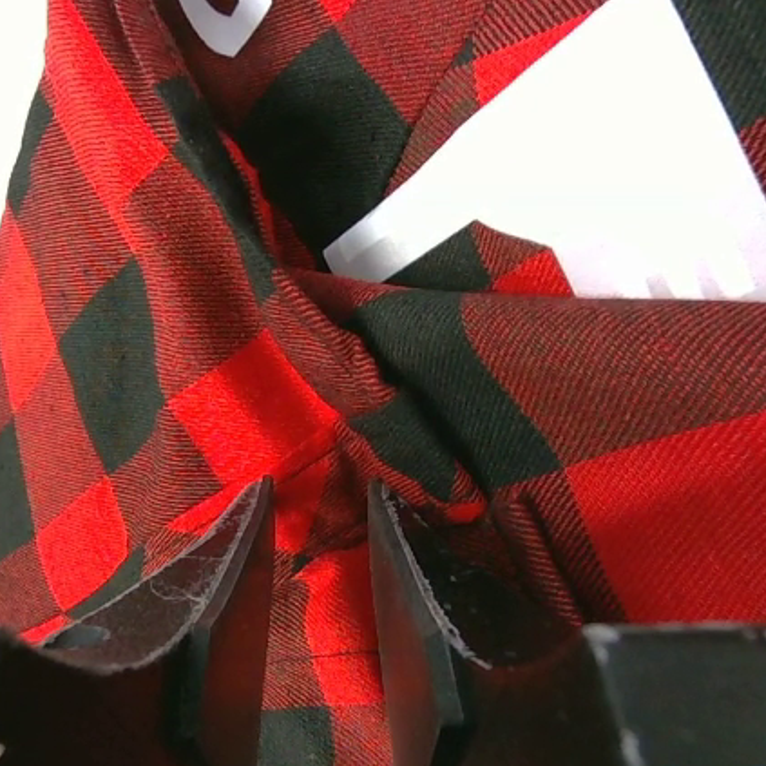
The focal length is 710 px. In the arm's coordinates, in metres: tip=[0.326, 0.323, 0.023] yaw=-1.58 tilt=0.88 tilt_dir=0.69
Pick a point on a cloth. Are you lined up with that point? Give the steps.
Cloth: pixel (651, 460)
Where the gripper would land if it went straight down: (322, 502)
Error right in the image ≈ 0.065 m
Error up in the image ≈ 0.024 m
Image right, in the arm's axes = (cos(yaw), sin(yaw)) = (cos(-1.58), sin(-1.58)) = (-0.009, -1.000)
Image up, in the arm's axes = (-sin(yaw), cos(yaw)) = (1.000, -0.009)
Move = error right × image right + error up × image up = 0.065 × (-0.009, -1.000) + 0.024 × (1.000, -0.009) = (0.023, -0.065) m
Target = tip + move = (0.326, 0.323) + (0.023, -0.065) = (0.349, 0.258) m
Length of the move = √(0.023² + (-0.065)²) = 0.069 m
Lined up (within 0.02 m)? 0.069 ≥ 0.02, so no
